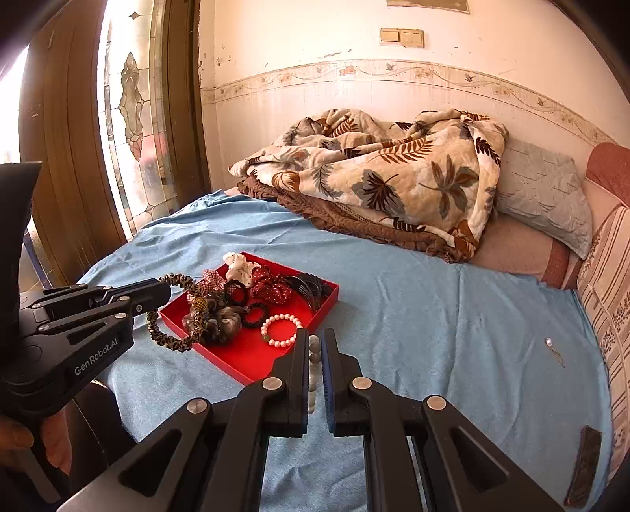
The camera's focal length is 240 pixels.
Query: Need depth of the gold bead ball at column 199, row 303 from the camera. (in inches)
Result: 8 in from the camera.
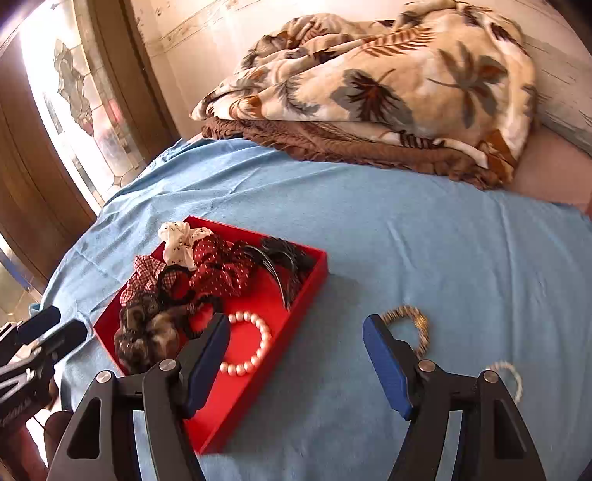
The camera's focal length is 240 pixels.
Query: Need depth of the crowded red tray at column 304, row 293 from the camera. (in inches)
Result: 9 in from the camera.
